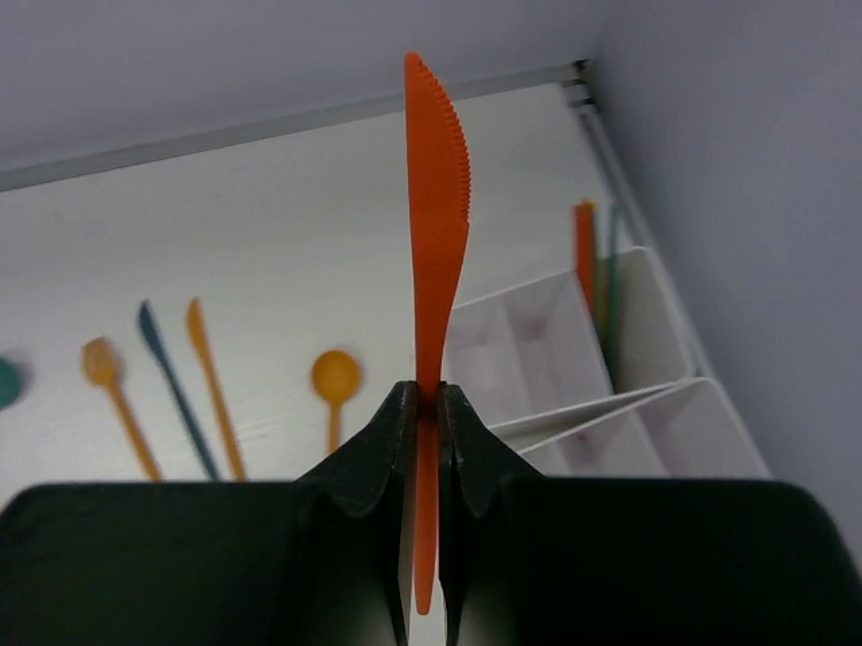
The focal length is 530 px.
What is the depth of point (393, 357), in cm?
46.1
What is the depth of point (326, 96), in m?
0.548
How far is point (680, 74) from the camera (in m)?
0.464
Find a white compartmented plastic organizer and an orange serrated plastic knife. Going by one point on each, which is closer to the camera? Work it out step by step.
White compartmented plastic organizer: at (525, 360), depth: about 46.0 cm
Orange serrated plastic knife: at (438, 162), depth: about 10.6 cm
Depths: 10.6 < 46.0
Closer to the camera: orange serrated plastic knife
